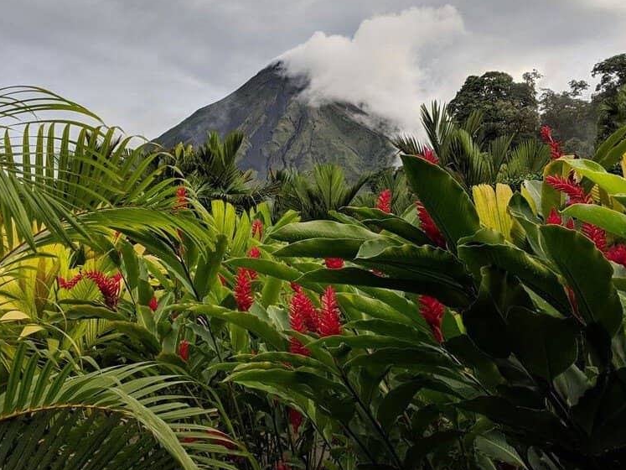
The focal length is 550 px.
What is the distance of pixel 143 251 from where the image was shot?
2.54 metres

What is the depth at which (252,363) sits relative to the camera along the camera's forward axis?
94 centimetres

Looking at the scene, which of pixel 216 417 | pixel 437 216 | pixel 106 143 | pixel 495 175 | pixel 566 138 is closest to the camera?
pixel 437 216

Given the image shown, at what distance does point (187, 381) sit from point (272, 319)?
9.1 inches

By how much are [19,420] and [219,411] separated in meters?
0.45

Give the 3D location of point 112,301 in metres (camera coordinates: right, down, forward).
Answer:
(-0.53, 0.18, 1.43)

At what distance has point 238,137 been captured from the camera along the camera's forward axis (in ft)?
34.1

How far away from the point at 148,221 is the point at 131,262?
0.74 ft

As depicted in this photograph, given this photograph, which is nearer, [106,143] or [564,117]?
[106,143]

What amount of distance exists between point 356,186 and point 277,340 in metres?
8.39

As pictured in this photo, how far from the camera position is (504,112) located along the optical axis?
29576 millimetres

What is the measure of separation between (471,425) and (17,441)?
39.1 inches

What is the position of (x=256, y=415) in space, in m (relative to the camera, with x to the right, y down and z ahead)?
(-0.17, 0.54, 1.64)

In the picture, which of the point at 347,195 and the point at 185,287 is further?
the point at 347,195

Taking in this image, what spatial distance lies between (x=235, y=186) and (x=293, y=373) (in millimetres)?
10007

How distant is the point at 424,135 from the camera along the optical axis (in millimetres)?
9304

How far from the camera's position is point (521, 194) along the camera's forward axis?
1083 millimetres

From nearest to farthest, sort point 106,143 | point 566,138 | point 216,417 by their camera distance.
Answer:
point 106,143 < point 216,417 < point 566,138

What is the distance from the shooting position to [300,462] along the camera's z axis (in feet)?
4.20

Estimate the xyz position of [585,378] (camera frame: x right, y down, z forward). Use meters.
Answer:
(0.36, 0.19, 0.76)

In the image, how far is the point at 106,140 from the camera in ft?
4.40

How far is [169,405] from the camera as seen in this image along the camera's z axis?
1087mm

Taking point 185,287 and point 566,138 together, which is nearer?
point 185,287
